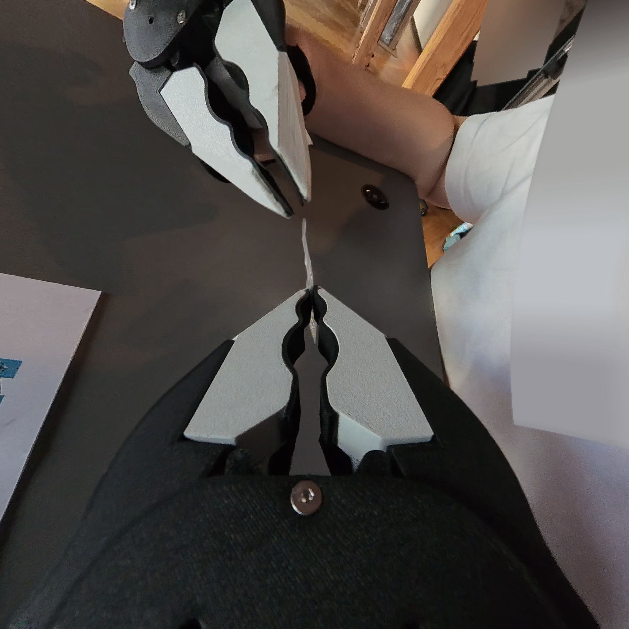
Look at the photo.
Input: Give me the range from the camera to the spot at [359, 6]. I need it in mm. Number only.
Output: 4367
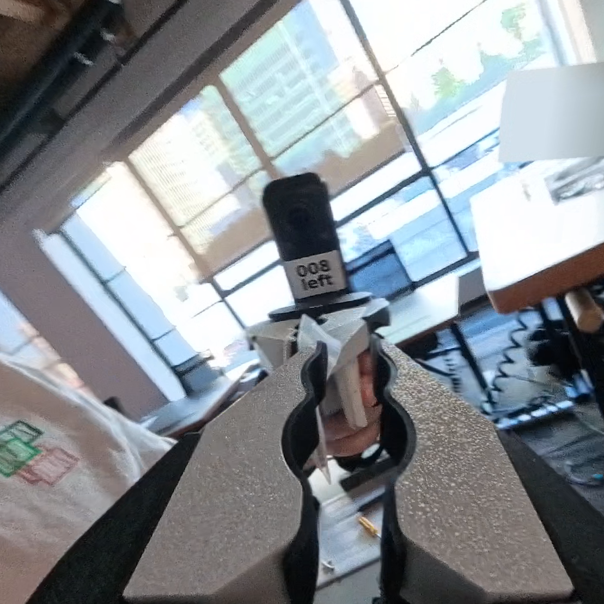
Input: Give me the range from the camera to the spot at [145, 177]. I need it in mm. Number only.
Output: 4786
